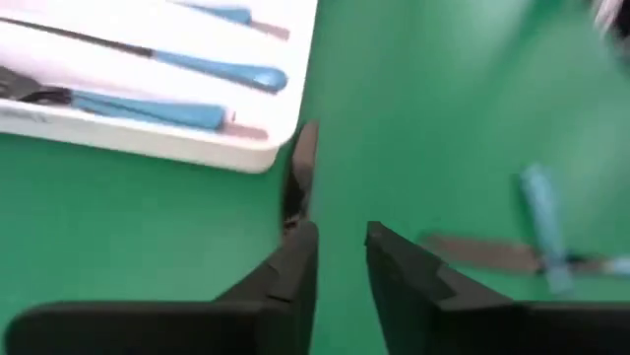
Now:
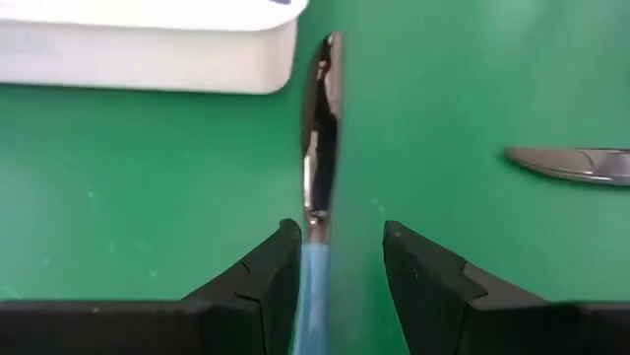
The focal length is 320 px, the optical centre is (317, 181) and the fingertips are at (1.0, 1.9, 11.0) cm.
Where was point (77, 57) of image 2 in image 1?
[115, 138]
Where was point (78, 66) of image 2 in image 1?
[113, 143]
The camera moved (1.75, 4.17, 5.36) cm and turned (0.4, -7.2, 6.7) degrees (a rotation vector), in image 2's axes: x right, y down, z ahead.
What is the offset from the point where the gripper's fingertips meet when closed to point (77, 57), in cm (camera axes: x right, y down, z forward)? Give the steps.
Same point in image 1: (115, 138)
Lens distortion: small
Without the rotation = (115, 138) rotated by (-0.4, 7.2, -6.7) degrees = (164, 163)
Shift in y = 163 − 57 = 106 px
Pixels from centre = 163 − 181 = -18 px
Depth = (focal length × move down − pixels from centre × move ahead) ÷ shift = (320 × 4.17 − (-18) × 5.36) ÷ 106 = (1334.4 − (-96.48)) ÷ 106 = 1430.88 ÷ 106 = 13.5 cm
Right of the camera ≈ -10.3 cm
Down from the camera ≈ -5.3 cm
From the fingertips = (right, down, depth) − fingertips = (-10.3, -5.3, 13.5) − (1.0, 1.9, 11.0) = (-11.3, -7.2, 2.5) cm
Would closing now pinch that exact spot? no
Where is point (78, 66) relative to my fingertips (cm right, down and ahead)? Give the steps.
Same point in image 1: (113, 143)
Lens distortion: small
Without the rotation = (113, 143) rotated by (-0.4, 7.2, -6.7) degrees = (163, 168)
Shift in y = 168 − 66 = 102 px
Pixels from centre = 168 − 181 = -13 px
Depth = (focal length × move down − pixels from centre × move ahead) ÷ shift = (320 × 4.17 − (-13) × 5.36) ÷ 102 = (1334.4 − (-69.68)) ÷ 102 = 1404.08 ÷ 102 = 13.8 cm
Right of the camera ≈ -10.5 cm
Down from the camera ≈ -5.0 cm
From the fingertips = (right, down, depth) − fingertips = (-10.5, -5.0, 13.8) − (1.0, 1.9, 11.0) = (-11.5, -6.9, 2.8) cm
Would closing now pinch that exact spot? no
